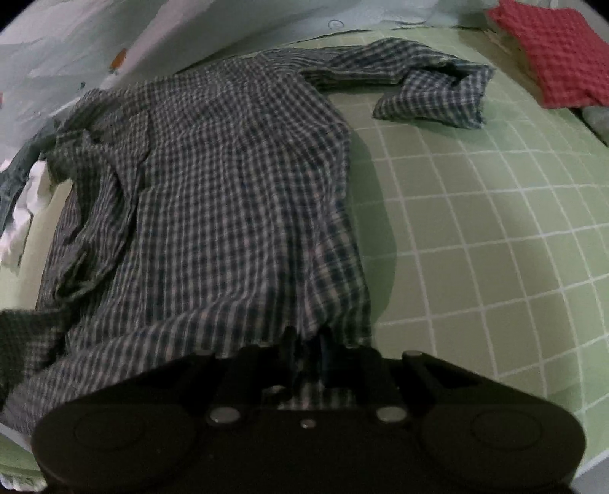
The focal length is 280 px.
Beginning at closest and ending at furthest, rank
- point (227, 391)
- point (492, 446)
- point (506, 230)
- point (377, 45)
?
1. point (492, 446)
2. point (227, 391)
3. point (506, 230)
4. point (377, 45)

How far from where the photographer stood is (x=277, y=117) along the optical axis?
11.35 inches

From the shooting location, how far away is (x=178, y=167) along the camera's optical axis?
29.9 centimetres

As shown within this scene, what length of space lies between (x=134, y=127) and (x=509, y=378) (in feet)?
1.79

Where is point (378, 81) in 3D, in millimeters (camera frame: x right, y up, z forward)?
(81, 224, 290)

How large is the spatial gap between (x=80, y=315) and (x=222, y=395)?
0.967 ft

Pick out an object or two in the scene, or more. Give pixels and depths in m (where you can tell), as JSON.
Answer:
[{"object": "checked shirt", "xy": [228, 198], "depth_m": 0.264}, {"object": "green mat", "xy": [495, 227], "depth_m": 0.213}, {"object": "folded red cloth", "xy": [555, 53]}]

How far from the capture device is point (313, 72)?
28.9 centimetres

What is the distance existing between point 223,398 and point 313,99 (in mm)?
307

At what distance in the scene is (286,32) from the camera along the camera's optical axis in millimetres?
344

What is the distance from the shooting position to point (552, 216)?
0.20 m

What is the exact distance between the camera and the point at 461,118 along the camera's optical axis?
22.7cm

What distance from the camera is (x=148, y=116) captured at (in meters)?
0.34

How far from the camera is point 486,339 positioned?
181mm

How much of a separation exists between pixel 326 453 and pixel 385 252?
0.19 m

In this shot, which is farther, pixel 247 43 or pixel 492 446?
pixel 247 43

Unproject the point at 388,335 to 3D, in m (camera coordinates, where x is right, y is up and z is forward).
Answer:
(0.054, -0.050, 0.194)

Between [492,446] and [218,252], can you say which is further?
[218,252]
